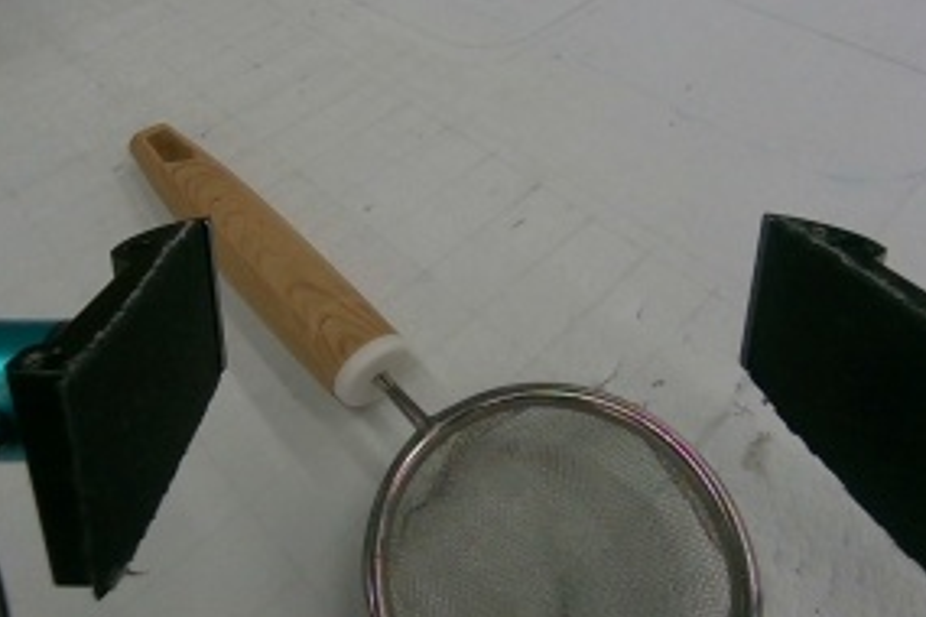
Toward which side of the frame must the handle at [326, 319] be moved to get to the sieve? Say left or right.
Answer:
Right
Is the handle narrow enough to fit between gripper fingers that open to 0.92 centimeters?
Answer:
No
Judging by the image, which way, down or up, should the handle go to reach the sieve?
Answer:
Down
